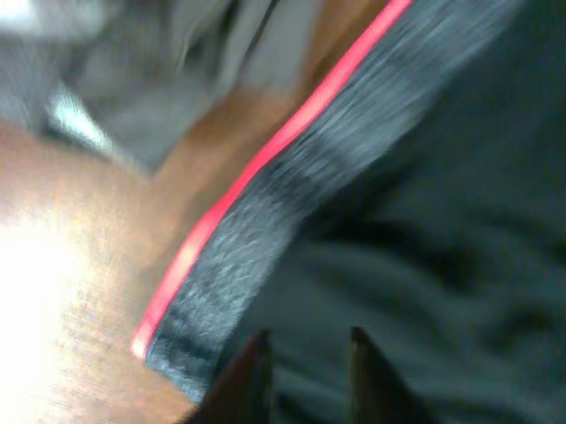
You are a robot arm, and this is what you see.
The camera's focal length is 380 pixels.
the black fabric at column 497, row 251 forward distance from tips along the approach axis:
4.0 inches
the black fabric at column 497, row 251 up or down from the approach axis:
down
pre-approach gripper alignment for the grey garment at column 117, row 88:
left by 3.1 inches / up by 1.9 inches
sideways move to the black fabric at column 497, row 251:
right by 3.8 inches
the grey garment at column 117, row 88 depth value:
6.1 inches
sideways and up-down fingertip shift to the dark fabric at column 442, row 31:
right by 2.4 inches / up by 2.8 inches
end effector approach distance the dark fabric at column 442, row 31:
5.1 inches
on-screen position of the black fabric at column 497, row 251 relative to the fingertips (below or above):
above
